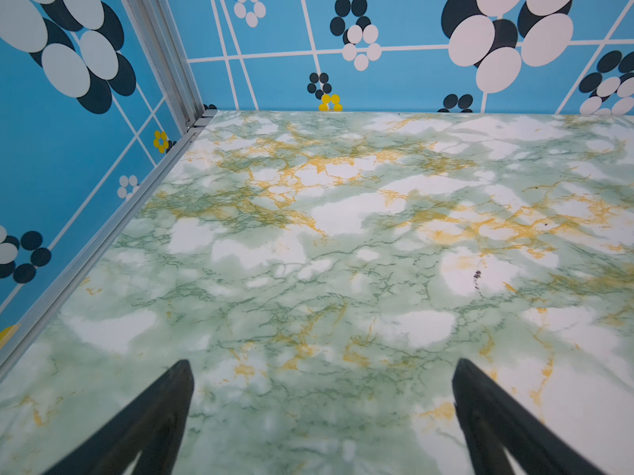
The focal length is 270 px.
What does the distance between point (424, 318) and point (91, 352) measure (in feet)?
0.770

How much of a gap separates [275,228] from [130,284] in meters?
0.127

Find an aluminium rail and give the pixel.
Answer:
(88, 254)

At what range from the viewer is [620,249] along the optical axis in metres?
0.219

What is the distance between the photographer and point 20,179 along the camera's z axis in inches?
9.72

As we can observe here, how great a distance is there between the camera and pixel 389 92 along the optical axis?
406mm

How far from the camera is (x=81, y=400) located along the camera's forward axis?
0.568 ft

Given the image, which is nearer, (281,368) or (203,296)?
(281,368)

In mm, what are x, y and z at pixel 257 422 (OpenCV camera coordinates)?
(-34, 99, 160)

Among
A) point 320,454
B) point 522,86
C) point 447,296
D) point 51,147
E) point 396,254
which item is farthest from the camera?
point 522,86

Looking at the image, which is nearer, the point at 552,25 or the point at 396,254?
the point at 396,254

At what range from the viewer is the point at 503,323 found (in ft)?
0.615

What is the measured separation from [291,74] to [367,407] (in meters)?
0.413

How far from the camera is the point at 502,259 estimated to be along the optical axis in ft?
0.722

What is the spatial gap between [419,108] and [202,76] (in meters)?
0.354

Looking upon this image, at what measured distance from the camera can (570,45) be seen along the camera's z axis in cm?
33.3

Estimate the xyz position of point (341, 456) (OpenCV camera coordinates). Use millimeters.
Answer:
(13, 110, 149)

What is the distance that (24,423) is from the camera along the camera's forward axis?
0.549 feet
